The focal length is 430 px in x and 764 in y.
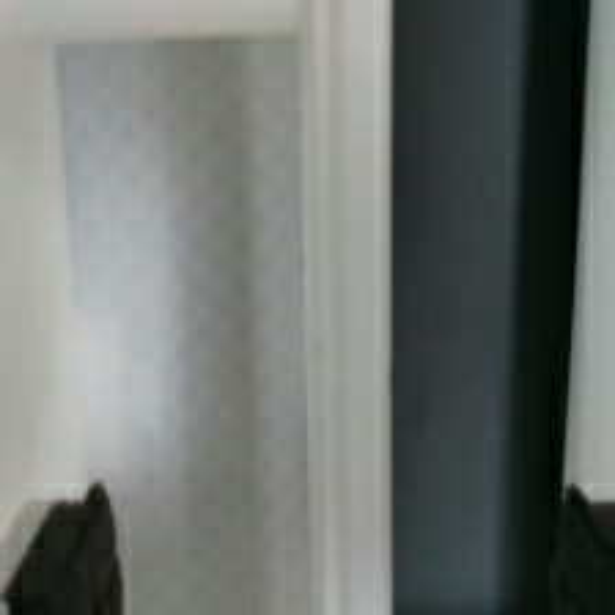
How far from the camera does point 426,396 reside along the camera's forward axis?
0.419 feet

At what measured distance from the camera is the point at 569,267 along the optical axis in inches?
5.00

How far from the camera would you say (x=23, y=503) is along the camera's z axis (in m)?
0.12

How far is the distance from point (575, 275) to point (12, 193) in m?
0.15

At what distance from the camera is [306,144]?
11.6 centimetres

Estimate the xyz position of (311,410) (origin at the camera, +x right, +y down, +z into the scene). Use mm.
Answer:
(0, 17, 124)

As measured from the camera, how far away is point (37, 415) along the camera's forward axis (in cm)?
11.7

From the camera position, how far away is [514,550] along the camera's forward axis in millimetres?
135

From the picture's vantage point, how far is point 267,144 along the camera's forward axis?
0.12 metres

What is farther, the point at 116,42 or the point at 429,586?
the point at 429,586

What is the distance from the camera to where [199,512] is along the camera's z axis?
126mm

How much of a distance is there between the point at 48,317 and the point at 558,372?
0.14m

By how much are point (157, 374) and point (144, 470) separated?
0.02 meters

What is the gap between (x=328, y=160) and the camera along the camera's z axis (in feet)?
0.38

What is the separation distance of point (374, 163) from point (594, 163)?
64mm

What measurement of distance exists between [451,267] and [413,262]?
0.037ft

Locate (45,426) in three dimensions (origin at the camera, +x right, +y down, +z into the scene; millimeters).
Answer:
(-72, 19, 117)

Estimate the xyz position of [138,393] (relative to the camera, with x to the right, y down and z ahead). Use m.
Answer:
(-0.048, 0.014, 0.122)

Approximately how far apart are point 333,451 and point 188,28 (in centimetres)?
7.6
